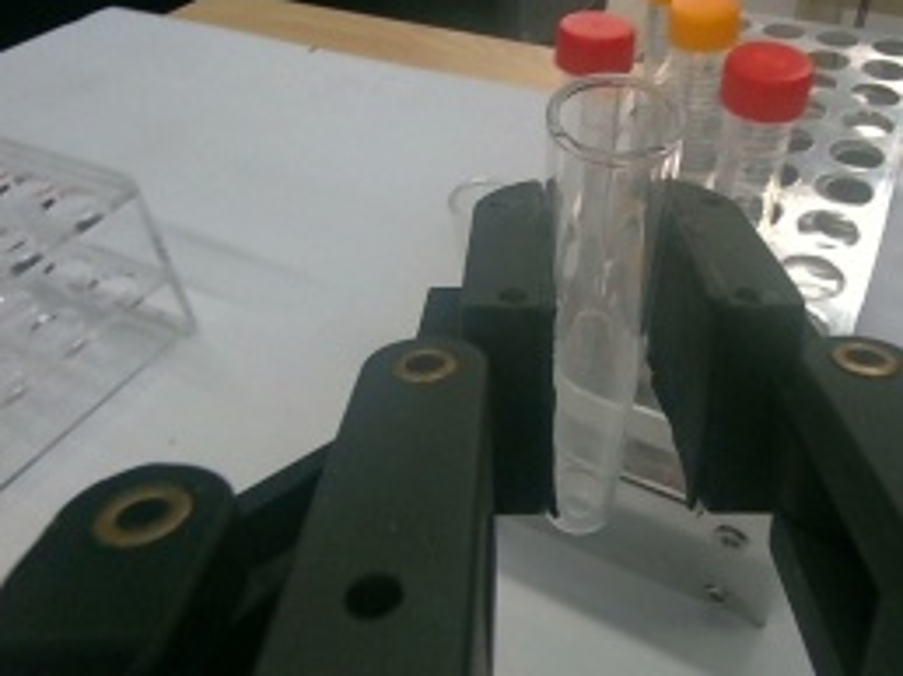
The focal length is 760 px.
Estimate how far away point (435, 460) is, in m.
0.060
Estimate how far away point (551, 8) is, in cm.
183.9
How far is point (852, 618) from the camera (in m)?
0.066
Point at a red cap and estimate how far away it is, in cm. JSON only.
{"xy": [771, 71], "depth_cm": 17.4}
